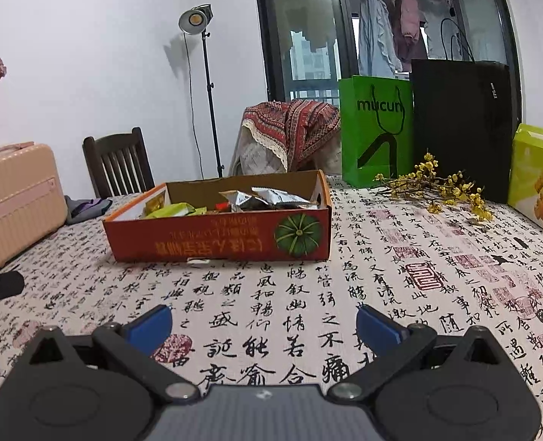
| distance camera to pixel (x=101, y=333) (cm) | 7.3 |
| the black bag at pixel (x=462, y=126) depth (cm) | 50.8 |
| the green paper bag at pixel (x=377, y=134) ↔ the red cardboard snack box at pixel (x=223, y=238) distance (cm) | 46.0 |
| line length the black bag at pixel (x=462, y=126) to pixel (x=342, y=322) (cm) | 54.9 |
